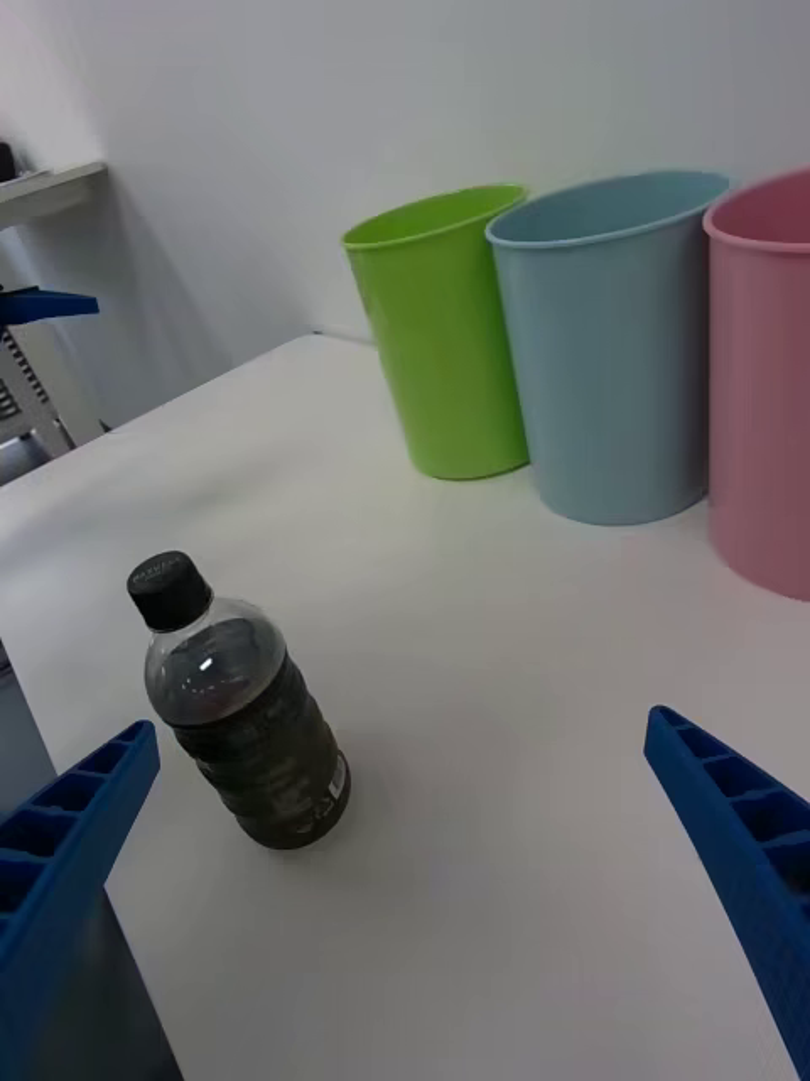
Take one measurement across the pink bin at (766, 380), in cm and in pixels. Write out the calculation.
Physical size ≈ 24.8 cm
Edges: (756, 184), (756, 585)
Size in the image = 585 - 184 = 401 px
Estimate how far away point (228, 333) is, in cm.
134.8
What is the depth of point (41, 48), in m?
1.29
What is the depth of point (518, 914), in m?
0.31
